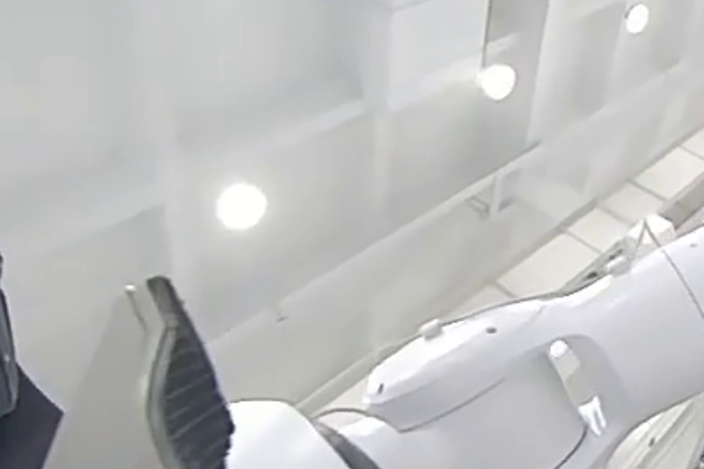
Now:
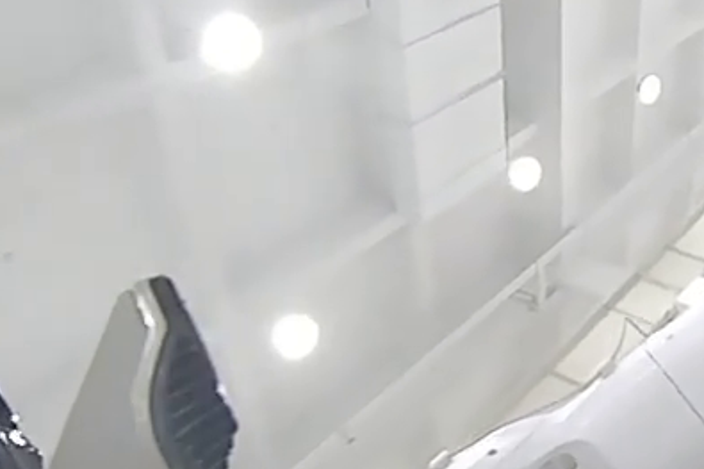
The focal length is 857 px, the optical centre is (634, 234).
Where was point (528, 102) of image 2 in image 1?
[513, 9]
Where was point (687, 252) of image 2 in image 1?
[646, 187]
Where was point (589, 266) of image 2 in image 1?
[546, 185]
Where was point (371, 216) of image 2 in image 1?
[334, 98]
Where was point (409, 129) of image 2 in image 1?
[388, 14]
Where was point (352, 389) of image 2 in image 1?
[291, 268]
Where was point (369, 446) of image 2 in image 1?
[301, 328]
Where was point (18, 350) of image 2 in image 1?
out of view
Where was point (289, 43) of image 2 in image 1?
out of view
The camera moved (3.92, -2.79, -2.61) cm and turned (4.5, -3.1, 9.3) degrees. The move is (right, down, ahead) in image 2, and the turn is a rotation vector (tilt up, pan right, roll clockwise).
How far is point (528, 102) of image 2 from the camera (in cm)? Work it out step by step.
In image 1: (513, 9)
Lens distortion: small
Without the rotation = (513, 9) rotated by (-4.5, 3.1, -9.3) degrees = (533, 99)
Parallax in x = 533 - 528 = 5 px, too small to triangulate
Depth by eye: about 561.4 cm
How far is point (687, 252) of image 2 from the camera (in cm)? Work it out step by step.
In image 1: (646, 187)
Lens distortion: small
Without the rotation = (646, 187) rotated by (-4.5, 3.1, -9.3) degrees = (690, 249)
Parallax in x = 690 - 687 = 3 px, too small to triangulate
Depth by eye: about 736.2 cm
